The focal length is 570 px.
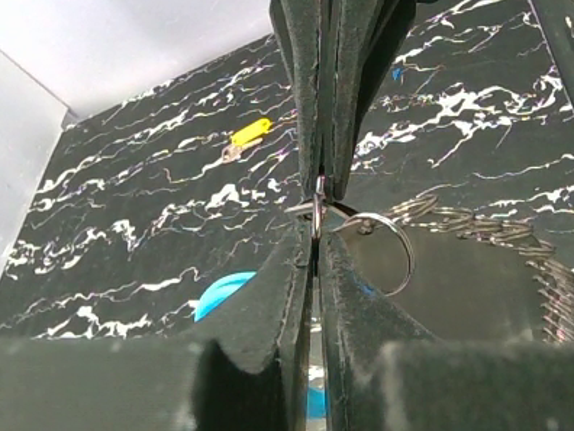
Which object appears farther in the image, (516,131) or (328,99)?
(516,131)

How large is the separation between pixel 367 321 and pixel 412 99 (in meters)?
0.485

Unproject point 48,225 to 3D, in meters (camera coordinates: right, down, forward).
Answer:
(-0.314, 0.012, 0.773)

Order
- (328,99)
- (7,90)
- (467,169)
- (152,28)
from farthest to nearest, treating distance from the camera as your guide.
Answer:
(7,90) → (152,28) → (467,169) → (328,99)

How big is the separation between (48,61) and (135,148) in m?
0.235

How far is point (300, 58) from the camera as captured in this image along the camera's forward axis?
148 millimetres

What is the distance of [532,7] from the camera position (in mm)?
525

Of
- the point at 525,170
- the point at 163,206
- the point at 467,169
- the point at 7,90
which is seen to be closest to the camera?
the point at 525,170

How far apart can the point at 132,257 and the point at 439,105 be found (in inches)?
14.36

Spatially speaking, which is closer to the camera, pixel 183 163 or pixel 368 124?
pixel 368 124

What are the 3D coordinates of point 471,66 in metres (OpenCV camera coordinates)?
(0.176, -0.142, 0.522)

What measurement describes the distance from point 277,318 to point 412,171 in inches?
16.60

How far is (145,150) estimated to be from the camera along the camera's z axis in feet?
2.459

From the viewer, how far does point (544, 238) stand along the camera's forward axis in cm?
39.7

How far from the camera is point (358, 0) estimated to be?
0.140 m

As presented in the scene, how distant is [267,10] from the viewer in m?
0.748

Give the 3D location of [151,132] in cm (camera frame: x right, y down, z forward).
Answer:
(-18.0, -11.1, 76.5)

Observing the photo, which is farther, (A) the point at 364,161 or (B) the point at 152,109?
(B) the point at 152,109

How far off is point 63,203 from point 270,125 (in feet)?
1.091

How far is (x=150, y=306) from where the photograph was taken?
1.894 ft

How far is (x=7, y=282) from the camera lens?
747mm

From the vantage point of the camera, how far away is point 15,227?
811mm

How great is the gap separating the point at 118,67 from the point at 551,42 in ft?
2.037
